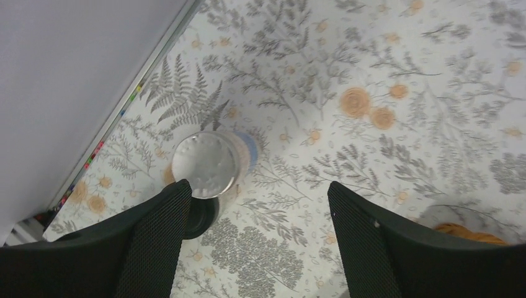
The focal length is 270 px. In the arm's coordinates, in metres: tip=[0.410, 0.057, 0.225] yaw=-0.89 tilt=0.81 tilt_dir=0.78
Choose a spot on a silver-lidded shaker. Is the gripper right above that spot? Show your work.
Silver-lidded shaker: at (205, 162)
Spot straight below the gripper: (279, 155)
Error right in the image ≈ -0.054 m
Error up in the image ≈ 0.005 m, ignoring height (the point only appears below the landing spot because of the viewpoint)
Image right, in the arm's axes = (cos(yaw), sin(yaw)) = (cos(-0.89), sin(-0.89)) = (0.629, -0.777)
Image up, in the arm's axes = (-sin(yaw), cos(yaw)) = (0.777, 0.629)
Move = error right * image right + error up * image up = -0.054 * (0.629, -0.777) + 0.005 * (0.777, 0.629) = (-0.030, 0.045) m
Goal = tip + move = (0.410, 0.057) + (-0.030, 0.045) = (0.380, 0.102) m
Length of the move = sqrt((-0.030)^2 + 0.045^2) = 0.054 m
Lined up (within 0.02 m)? 0.054 >= 0.02, so no
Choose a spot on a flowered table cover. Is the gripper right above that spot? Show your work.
Flowered table cover: at (384, 74)
Spot straight below the gripper: (279, 155)
Error right in the image ≈ 0.134 m
Error up in the image ≈ 0.105 m
Image right, in the arm's axes = (cos(yaw), sin(yaw)) = (cos(-0.89), sin(-0.89)) = (0.629, -0.777)
Image up, in the arm's axes = (-sin(yaw), cos(yaw)) = (0.777, 0.629)
Move = error right * image right + error up * image up = 0.134 * (0.629, -0.777) + 0.105 * (0.777, 0.629) = (0.166, -0.038) m
Goal = tip + move = (0.410, 0.057) + (0.166, -0.038) = (0.576, 0.019) m
Length of the move = sqrt(0.166^2 + (-0.038)^2) = 0.170 m
Lined up (within 0.02 m)? 0.170 >= 0.02, so no
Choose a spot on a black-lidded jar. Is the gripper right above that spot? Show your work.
Black-lidded jar: at (201, 218)
Spot straight below the gripper: (279, 155)
Error right in the image ≈ -0.074 m
Error up in the image ≈ -0.056 m
Image right, in the arm's axes = (cos(yaw), sin(yaw)) = (cos(-0.89), sin(-0.89)) = (0.629, -0.777)
Image up, in the arm's axes = (-sin(yaw), cos(yaw)) = (0.777, 0.629)
Move = error right * image right + error up * image up = -0.074 * (0.629, -0.777) + (-0.056) * (0.777, 0.629) = (-0.090, 0.022) m
Goal = tip + move = (0.410, 0.057) + (-0.090, 0.022) = (0.320, 0.079) m
Length of the move = sqrt((-0.090)^2 + 0.022^2) = 0.093 m
Lined up (within 0.02 m)? 0.093 >= 0.02, so no
